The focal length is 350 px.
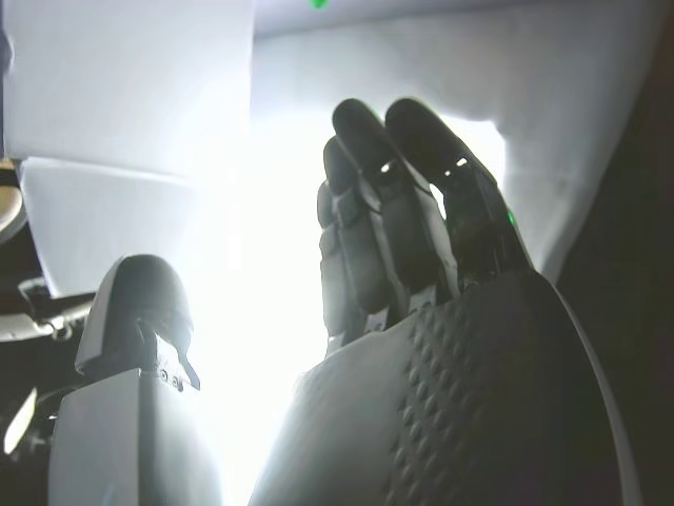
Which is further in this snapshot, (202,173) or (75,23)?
(202,173)

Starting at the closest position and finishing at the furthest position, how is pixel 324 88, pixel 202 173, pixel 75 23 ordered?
pixel 75 23
pixel 202 173
pixel 324 88

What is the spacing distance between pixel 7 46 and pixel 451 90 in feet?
0.901

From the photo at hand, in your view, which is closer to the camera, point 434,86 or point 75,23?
point 75,23

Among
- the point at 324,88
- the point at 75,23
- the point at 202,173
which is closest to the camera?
the point at 75,23

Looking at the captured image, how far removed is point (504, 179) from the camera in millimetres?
270

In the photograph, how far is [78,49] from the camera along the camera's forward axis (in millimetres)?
153

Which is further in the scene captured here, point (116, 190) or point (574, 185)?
point (574, 185)

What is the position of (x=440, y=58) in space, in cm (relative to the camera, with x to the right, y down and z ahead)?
(6.8, -17.9, 29.5)

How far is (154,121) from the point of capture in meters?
0.192

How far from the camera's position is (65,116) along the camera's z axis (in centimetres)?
15.3

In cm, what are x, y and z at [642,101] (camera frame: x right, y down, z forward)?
(22.1, -13.1, 26.7)

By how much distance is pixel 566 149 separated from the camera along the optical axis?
0.257m

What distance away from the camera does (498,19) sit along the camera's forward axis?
0.278 metres

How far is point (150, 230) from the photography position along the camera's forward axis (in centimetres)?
19.6

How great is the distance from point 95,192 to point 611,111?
34.2 centimetres

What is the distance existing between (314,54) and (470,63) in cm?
15.7

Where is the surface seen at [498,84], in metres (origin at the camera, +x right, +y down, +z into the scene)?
(0.110, -0.146, 0.275)

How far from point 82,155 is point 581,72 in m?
0.325

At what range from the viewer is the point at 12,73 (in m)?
0.133

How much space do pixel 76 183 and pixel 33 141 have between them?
2.3 cm

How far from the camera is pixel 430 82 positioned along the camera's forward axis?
29.8cm

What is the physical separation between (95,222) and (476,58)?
0.293m
